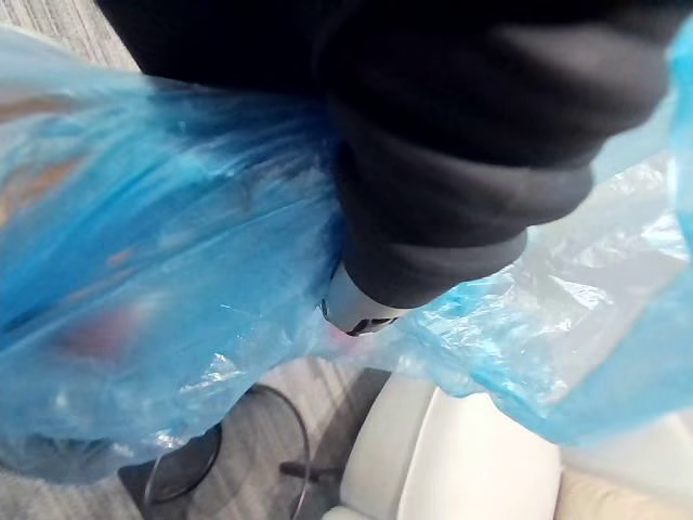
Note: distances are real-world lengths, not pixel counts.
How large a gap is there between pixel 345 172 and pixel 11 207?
8.0cm

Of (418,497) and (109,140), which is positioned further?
(418,497)

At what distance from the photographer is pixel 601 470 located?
2.637 ft

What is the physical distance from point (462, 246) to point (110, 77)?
9.2cm

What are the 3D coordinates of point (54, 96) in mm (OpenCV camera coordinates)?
(-72, -41, 78)

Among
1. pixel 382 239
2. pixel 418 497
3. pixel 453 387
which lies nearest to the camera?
pixel 382 239

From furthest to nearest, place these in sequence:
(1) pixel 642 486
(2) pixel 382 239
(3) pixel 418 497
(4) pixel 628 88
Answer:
(1) pixel 642 486 > (3) pixel 418 497 > (2) pixel 382 239 > (4) pixel 628 88

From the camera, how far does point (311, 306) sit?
10.4 centimetres

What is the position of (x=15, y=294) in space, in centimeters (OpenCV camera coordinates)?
(-8.3, 0.6, 7.9)

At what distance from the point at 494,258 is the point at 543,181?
0.03 metres

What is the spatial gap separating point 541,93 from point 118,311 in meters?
0.11

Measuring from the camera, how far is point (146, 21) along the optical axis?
8.0cm

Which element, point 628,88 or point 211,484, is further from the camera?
point 211,484

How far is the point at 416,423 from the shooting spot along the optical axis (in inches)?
24.61

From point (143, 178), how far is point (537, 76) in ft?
0.27

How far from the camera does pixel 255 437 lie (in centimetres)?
68.8

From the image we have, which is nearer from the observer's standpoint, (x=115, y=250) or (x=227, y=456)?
(x=115, y=250)

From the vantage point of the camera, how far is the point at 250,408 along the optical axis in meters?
0.69

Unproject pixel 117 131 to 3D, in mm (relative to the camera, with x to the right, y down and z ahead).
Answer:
(-56, -33, 78)

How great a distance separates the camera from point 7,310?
0.262 feet

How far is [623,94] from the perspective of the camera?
4.5cm

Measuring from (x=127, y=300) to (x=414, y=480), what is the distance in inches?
23.74

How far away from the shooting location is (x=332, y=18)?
0.05 m
